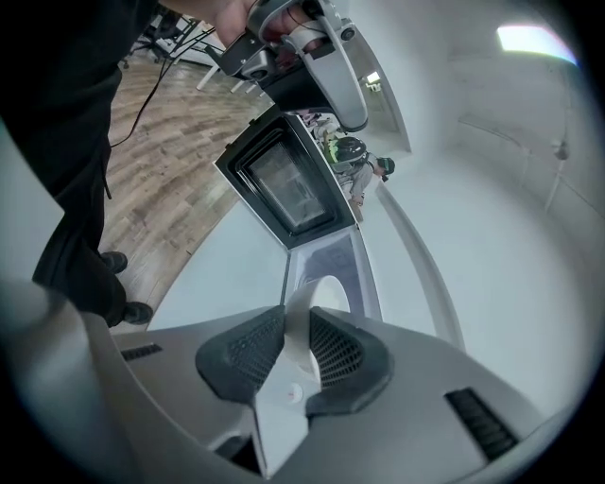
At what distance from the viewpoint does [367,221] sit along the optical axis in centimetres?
191.0

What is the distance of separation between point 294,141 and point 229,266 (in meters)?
0.314

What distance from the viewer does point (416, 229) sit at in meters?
1.239

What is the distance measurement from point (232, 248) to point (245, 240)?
0.049m

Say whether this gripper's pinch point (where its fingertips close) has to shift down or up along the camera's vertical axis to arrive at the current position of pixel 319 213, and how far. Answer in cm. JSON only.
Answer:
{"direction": "up", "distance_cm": 12.8}

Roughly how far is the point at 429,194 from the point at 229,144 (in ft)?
6.713

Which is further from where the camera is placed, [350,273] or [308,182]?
[350,273]

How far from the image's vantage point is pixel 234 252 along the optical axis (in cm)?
32.2

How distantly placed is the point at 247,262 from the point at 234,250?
0.043m

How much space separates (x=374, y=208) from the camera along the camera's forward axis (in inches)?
77.82

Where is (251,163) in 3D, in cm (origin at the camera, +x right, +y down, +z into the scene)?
(-12.5, -19.4, 32.6)

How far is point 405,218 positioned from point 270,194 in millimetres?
1714

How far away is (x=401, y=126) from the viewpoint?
5.102 feet

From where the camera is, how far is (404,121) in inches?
55.23

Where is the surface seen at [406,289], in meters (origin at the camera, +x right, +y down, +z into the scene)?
(0.963, 0.459, 1.095)

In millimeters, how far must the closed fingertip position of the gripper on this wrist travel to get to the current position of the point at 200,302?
214

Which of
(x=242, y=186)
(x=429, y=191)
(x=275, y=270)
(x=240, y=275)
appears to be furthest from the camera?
(x=429, y=191)

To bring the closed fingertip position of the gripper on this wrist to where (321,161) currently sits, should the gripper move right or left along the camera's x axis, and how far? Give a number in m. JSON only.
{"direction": "right", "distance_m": 0.053}

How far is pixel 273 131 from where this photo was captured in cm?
27.0

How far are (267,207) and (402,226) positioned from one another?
1722 mm

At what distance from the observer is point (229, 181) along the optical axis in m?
0.353

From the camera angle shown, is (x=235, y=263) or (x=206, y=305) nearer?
(x=206, y=305)

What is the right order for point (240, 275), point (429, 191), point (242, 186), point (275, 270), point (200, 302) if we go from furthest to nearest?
point (429, 191)
point (275, 270)
point (242, 186)
point (240, 275)
point (200, 302)

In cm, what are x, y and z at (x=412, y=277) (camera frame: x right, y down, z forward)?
(104.4, 35.6, 112.4)

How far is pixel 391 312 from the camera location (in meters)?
1.059

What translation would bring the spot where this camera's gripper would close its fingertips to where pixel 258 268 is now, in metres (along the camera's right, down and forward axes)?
(-0.107, 0.025, 0.258)

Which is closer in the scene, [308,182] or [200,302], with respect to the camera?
[200,302]
